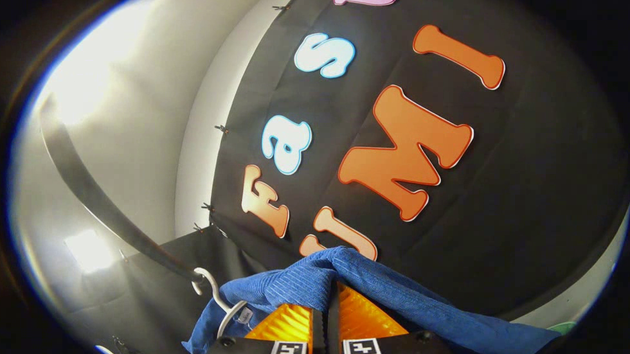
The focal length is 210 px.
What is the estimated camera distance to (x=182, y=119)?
168.6 cm

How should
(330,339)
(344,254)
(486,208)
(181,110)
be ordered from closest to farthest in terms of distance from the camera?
(330,339) < (344,254) < (486,208) < (181,110)

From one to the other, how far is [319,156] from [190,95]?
1.750 meters

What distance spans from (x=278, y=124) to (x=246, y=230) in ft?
2.291

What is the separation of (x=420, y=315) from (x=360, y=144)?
1.997 feet

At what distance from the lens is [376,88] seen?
589 mm

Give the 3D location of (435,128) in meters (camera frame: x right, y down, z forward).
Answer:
(0.354, -0.171, 0.526)

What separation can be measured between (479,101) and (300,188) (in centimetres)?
74.0

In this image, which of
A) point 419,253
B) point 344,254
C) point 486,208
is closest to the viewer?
point 344,254

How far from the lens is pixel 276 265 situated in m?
1.031

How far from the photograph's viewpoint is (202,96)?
60.52 inches

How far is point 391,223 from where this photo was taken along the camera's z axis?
2.140 feet

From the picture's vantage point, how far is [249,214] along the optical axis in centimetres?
104.7

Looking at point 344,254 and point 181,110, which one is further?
point 181,110

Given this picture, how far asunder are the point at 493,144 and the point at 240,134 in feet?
3.481

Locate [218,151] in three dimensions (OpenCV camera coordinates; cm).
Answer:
(-57.1, -18.3, 113.3)

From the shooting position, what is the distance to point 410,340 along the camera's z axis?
0.053 meters

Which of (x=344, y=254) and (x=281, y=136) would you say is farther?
(x=281, y=136)

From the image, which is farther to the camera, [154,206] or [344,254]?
[154,206]

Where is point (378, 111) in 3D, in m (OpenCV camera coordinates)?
(0.198, -0.238, 0.602)

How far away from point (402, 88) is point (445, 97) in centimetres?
13.6

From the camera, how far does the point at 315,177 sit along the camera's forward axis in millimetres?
769

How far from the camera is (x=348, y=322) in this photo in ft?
0.264
